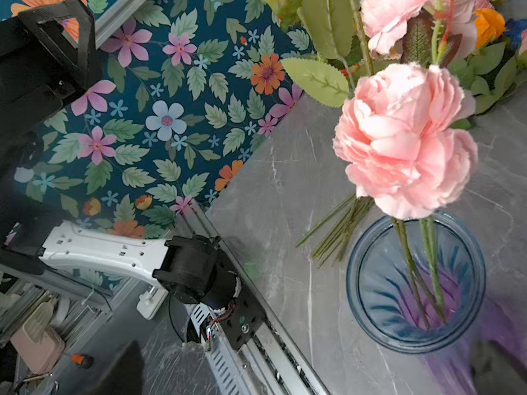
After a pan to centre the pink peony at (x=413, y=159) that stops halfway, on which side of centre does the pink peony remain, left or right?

right

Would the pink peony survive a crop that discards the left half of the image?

yes

